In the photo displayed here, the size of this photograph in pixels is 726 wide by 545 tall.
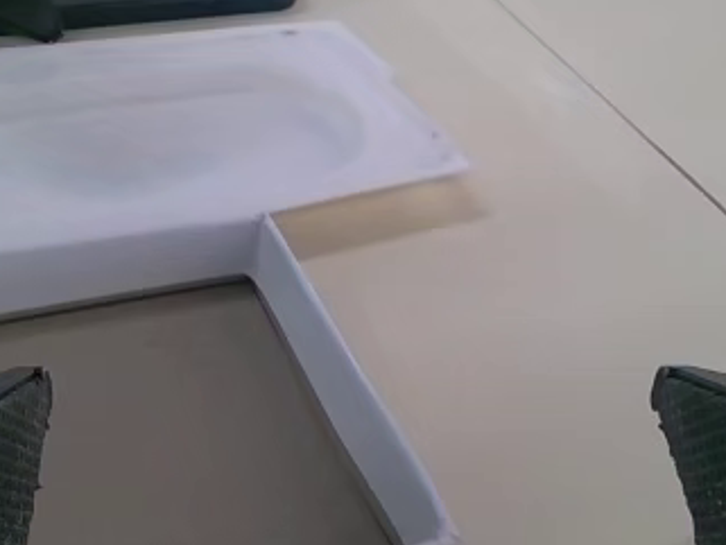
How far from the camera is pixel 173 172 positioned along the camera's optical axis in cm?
25.0

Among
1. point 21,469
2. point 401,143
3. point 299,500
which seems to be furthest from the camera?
point 401,143

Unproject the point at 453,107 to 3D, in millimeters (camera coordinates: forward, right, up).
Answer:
(323, 31, 57)

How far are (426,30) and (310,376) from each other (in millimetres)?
186

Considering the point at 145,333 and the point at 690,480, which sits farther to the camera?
the point at 145,333

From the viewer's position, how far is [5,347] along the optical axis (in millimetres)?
205

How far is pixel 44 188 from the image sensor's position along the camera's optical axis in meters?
0.233

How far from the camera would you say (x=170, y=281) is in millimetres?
227

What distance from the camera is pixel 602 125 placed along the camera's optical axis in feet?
1.094

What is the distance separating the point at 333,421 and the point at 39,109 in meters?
0.127

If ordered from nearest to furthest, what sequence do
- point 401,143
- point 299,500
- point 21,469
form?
point 21,469 < point 299,500 < point 401,143

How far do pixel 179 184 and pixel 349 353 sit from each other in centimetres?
7.3

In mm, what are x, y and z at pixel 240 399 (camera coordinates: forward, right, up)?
(213, -30, -31)

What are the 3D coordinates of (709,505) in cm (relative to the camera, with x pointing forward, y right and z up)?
(9.3, 3.5, -2.4)

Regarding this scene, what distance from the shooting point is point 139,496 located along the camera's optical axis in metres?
0.187

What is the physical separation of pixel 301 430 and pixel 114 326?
0.055m

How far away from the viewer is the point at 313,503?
196mm

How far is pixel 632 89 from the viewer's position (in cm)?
35.6

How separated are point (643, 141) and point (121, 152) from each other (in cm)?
18.7

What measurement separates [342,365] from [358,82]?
0.408 feet

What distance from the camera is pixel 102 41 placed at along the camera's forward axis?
0.287 m
